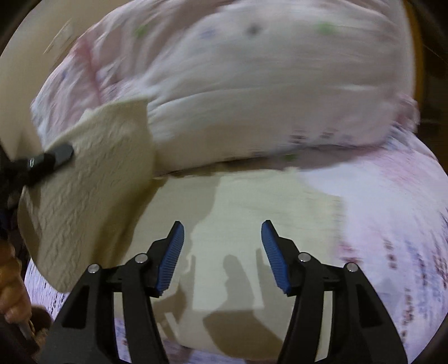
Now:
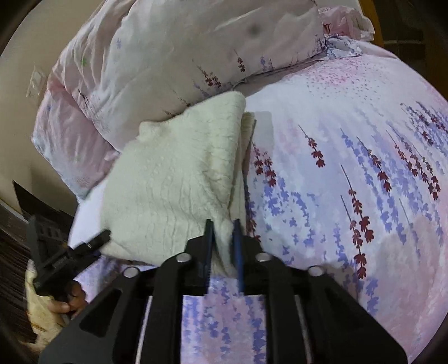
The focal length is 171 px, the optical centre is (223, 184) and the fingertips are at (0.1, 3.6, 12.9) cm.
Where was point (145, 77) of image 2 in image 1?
[229, 98]
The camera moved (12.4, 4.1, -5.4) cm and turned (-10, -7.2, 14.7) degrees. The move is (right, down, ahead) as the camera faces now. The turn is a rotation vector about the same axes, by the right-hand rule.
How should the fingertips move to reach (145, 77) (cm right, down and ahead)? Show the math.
Same point in image 1: (229, 98)
Lens distortion: too large to triangulate
Depth by eye ≈ 21.5 cm
Right of the camera ≈ -12.6 cm
Down from the camera ≈ -17.2 cm
Offset = (right, down, depth) - fingertips = (-12.6, -17.2, 21.5) - (0.1, 3.6, 12.9) = (-12.7, -20.8, 8.6) cm
Between the fingers? no
